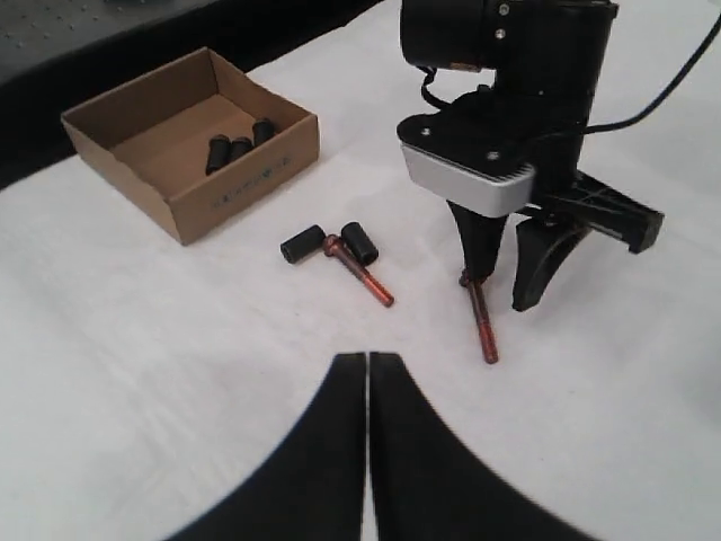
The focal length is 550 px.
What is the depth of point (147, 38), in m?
0.528
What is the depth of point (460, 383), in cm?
37.7
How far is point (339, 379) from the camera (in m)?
0.101
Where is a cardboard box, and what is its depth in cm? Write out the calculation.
Position in the image: (242, 186)
Endpoints: (115, 187), (265, 88)
Size in the image = √((265 - 115)² + (187 - 88)²) = 180 px
Actual size ≈ 15.2 cm
Depth = focal length × actual size / size in the image = 550 × 15.2 / 180 = 46.4 cm
